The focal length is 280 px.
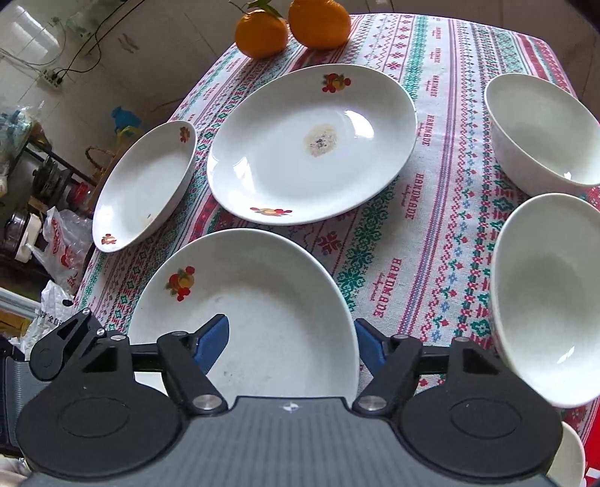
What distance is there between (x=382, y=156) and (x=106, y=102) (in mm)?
1896

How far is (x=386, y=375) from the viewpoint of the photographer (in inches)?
2.65

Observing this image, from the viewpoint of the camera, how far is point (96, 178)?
1.125m

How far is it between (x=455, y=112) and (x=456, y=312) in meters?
0.178

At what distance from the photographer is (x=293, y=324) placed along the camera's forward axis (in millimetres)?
179

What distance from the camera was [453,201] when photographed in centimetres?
17.2

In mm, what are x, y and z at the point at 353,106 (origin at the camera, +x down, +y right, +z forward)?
(-141, 59, 230)

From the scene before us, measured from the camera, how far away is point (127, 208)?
31.4cm

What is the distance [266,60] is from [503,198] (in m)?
0.362

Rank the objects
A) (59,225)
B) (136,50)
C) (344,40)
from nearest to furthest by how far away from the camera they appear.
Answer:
(344,40) < (59,225) < (136,50)

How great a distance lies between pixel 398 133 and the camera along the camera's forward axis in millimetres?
186

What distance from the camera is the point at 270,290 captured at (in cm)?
19.2

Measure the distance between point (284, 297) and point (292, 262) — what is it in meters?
0.026

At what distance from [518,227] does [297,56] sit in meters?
0.352

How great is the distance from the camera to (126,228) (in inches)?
11.78

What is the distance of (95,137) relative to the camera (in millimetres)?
1320

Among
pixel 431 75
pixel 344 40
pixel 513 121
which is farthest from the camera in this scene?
pixel 344 40

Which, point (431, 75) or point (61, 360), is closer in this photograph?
point (61, 360)

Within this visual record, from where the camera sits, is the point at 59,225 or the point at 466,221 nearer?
the point at 466,221

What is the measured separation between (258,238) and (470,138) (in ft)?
0.625

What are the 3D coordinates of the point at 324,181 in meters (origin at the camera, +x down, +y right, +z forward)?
(-0.061, 0.027, 0.217)

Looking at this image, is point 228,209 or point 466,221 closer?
point 466,221

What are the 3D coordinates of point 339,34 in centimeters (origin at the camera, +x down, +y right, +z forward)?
(-28.1, 6.1, 26.5)
